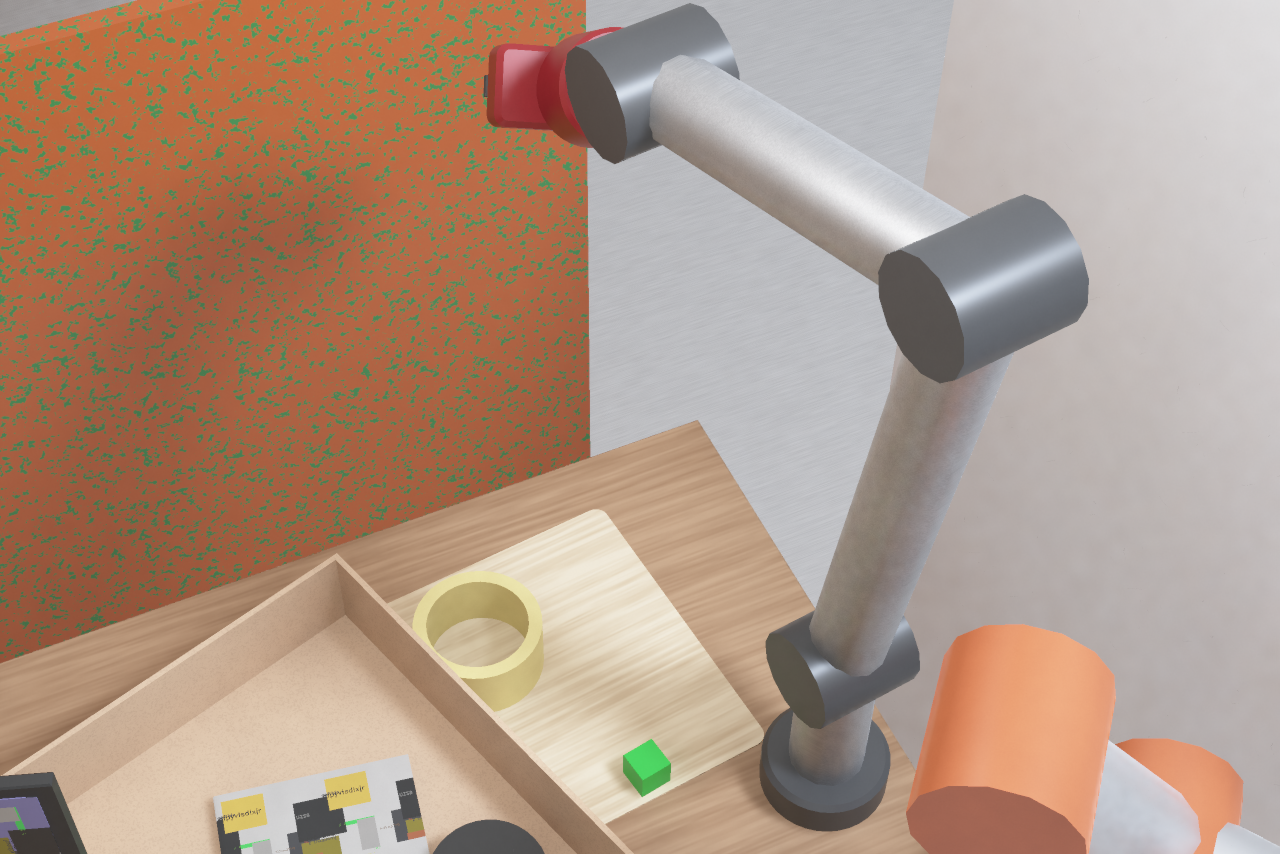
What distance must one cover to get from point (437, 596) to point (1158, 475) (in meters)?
0.531

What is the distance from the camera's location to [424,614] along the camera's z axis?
149.4 cm

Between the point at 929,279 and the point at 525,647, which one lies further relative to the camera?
the point at 525,647

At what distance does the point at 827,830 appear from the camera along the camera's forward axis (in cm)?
143.3

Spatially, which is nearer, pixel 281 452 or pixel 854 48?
pixel 281 452

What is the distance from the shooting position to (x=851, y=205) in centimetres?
102.6

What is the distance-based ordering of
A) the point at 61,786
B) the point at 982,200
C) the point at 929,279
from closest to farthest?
the point at 929,279 → the point at 61,786 → the point at 982,200

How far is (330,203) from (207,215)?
0.105 meters

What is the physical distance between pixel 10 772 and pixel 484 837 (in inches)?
12.86

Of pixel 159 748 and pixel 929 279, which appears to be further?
pixel 159 748

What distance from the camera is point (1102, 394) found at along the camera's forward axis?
144.7 centimetres

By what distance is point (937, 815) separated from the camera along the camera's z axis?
1022 millimetres

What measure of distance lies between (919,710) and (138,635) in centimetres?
80.1

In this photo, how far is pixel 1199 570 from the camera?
140.1 cm

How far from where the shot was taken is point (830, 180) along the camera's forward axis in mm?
1039

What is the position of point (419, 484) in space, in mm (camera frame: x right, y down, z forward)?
(-219, 57, 2002)

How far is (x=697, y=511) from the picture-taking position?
162.1cm

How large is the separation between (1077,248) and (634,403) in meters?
1.688

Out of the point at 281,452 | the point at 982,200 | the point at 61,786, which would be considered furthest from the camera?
the point at 281,452

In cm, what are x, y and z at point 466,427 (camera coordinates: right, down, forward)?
(-17.0, 0.0, 196.9)

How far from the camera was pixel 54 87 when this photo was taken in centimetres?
147.6

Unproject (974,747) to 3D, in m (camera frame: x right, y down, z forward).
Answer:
(0.167, 0.160, 1.008)

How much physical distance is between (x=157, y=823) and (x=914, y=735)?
2.786ft
